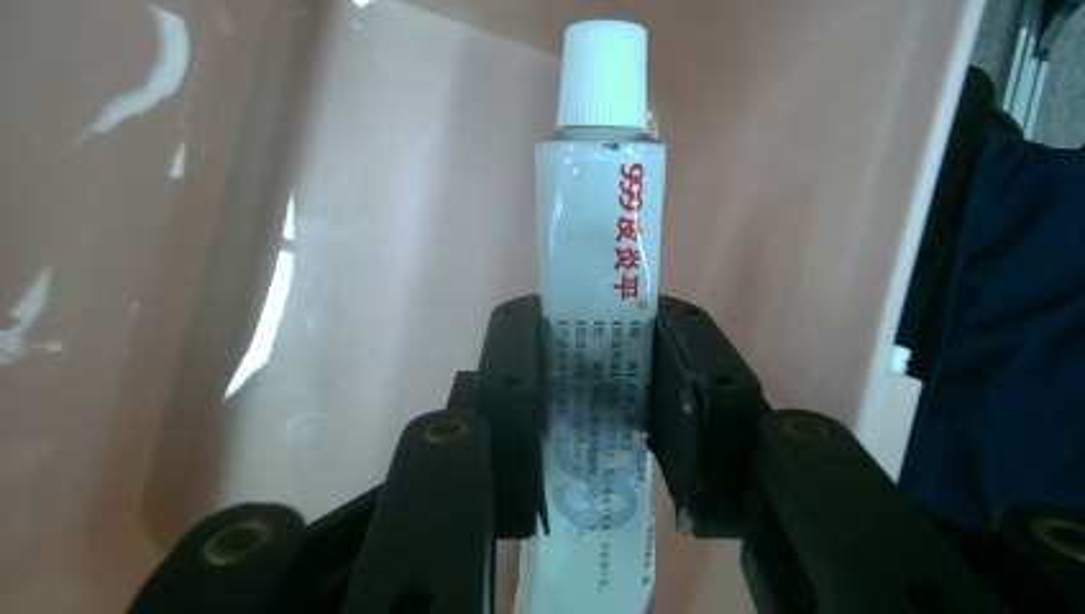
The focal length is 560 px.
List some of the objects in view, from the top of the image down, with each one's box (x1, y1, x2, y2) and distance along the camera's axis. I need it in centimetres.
- beige plastic bin: [0, 0, 983, 611], 18.5 cm
- dark blue fabric: [901, 133, 1085, 532], 27.7 cm

